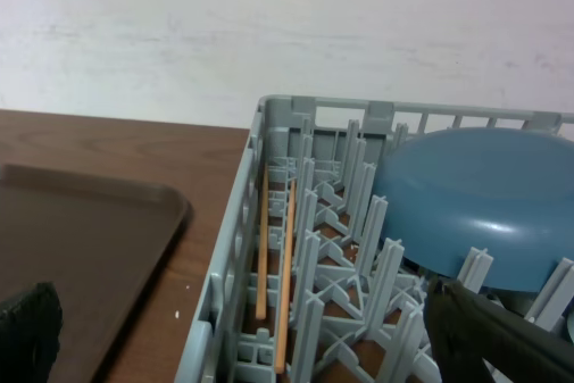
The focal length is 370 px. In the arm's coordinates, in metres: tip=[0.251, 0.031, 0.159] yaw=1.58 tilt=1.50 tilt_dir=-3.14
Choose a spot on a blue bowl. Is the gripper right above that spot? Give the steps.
Blue bowl: pixel (476, 206)
Spot straight below the gripper: below the image
Offset right in the image ≈ 0.173 m
Offset up in the image ≈ 0.156 m
Image right, in the arm's axes = (cos(yaw), sin(yaw)) = (cos(1.58), sin(1.58)) = (-0.009, 1.000)
Image up, in the arm's axes = (-sin(yaw), cos(yaw)) = (-1.000, -0.009)
Move = offset right × image right + offset up × image up = 0.173 × (-0.009, 1.000) + 0.156 × (-1.000, -0.009) = (-0.158, 0.172) m
Target = tip + move = (0.251, 0.031) + (-0.158, 0.172) = (0.093, 0.203) m
Distance to move = √((-0.158)² + 0.172²) = 0.234 m
Lined up (within 0.02 m)? 0.234 ≥ 0.02, so no
